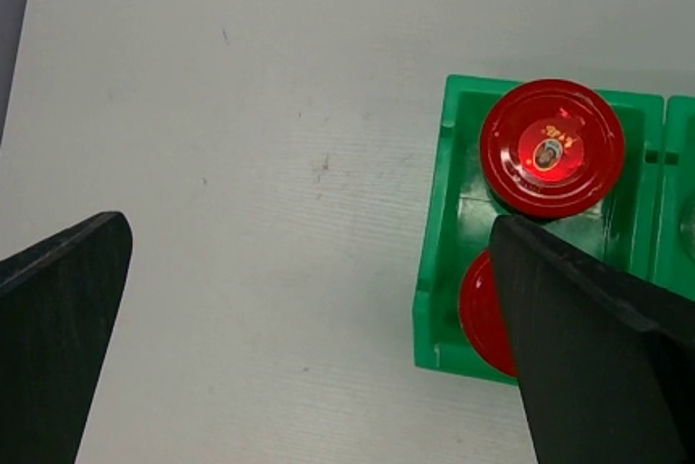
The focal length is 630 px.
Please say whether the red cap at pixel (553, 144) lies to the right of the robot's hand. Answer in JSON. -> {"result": true}
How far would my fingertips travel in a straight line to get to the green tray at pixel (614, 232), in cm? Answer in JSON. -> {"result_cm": 27.2}
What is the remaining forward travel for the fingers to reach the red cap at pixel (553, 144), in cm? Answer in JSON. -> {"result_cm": 10.9}
